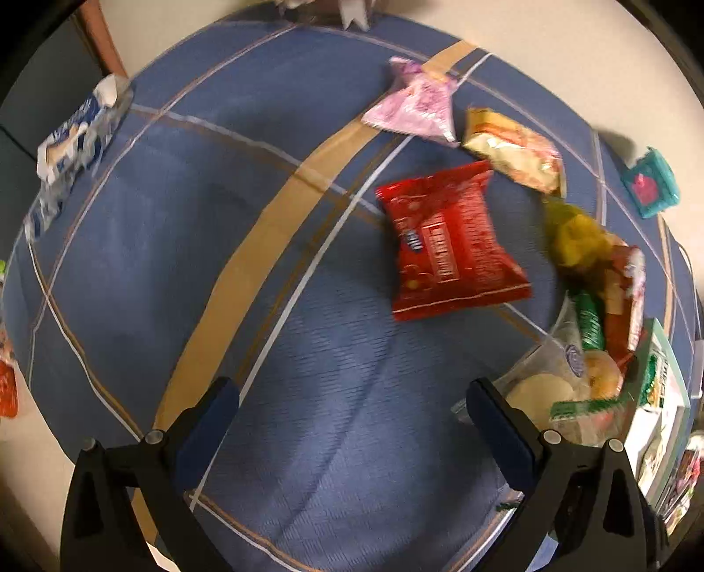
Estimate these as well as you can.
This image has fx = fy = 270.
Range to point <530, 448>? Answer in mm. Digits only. 58
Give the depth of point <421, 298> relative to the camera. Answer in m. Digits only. 0.134
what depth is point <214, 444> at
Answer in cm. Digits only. 7.6
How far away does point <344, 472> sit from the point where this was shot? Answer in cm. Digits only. 12.7
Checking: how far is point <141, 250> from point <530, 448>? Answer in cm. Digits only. 23.1
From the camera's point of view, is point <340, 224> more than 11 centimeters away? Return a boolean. True
